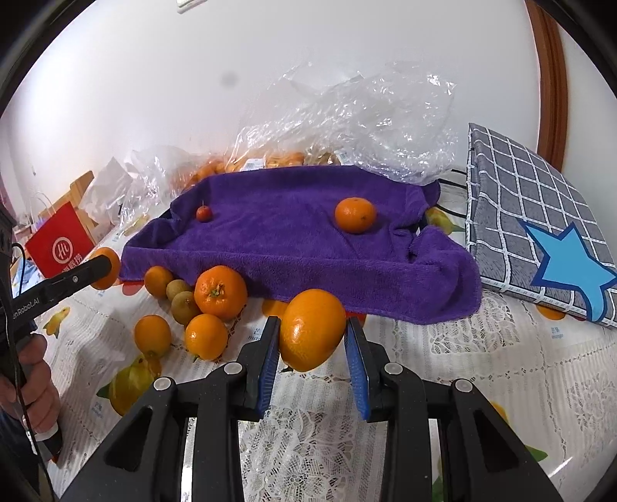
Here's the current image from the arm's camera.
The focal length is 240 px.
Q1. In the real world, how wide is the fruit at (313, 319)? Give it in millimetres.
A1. approximately 29 millimetres

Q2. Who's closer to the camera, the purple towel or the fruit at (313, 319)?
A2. the fruit

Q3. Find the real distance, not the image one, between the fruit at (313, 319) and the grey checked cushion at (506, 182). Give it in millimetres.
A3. approximately 316 millimetres

